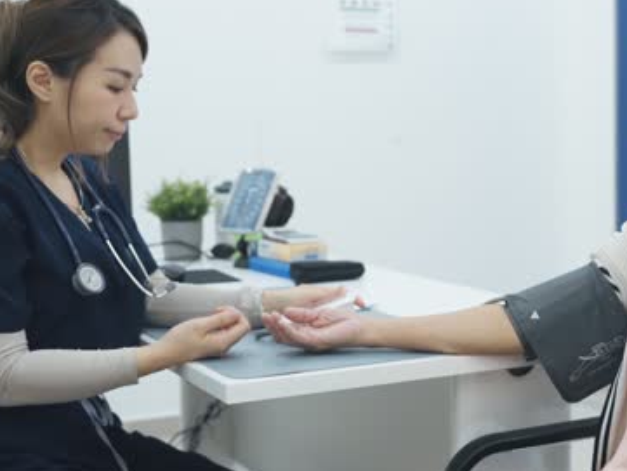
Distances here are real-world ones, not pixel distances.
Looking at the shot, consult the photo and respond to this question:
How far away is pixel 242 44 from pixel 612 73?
1464 millimetres

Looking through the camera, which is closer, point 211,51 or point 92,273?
point 92,273

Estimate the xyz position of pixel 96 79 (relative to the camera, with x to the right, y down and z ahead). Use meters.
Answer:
(-0.31, -0.22, 1.67)

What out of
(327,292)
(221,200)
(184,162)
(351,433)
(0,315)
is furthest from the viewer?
(184,162)

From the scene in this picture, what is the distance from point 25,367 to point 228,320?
1.00ft

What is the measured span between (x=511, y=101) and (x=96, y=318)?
10.9 feet

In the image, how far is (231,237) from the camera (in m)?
2.84

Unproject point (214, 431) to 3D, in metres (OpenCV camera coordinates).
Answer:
(-0.26, 0.51, 3.04)

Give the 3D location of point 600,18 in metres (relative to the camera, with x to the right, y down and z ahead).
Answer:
(1.15, -0.87, 4.52)

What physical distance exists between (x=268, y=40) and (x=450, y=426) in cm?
263

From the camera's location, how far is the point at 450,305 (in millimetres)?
2064

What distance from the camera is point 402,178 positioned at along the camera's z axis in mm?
4554

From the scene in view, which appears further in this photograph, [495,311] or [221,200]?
[221,200]

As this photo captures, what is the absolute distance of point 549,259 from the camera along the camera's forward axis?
481cm

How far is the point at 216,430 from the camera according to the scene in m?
3.03

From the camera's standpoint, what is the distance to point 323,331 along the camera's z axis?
5.74 feet

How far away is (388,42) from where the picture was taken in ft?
14.6

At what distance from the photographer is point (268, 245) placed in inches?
104

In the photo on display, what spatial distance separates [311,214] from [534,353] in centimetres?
274

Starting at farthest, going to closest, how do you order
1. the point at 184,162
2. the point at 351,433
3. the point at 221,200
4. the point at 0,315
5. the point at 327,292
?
the point at 184,162, the point at 221,200, the point at 351,433, the point at 327,292, the point at 0,315

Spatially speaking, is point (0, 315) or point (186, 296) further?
point (186, 296)

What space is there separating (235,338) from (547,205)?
132 inches

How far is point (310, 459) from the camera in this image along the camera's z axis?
2.66 m
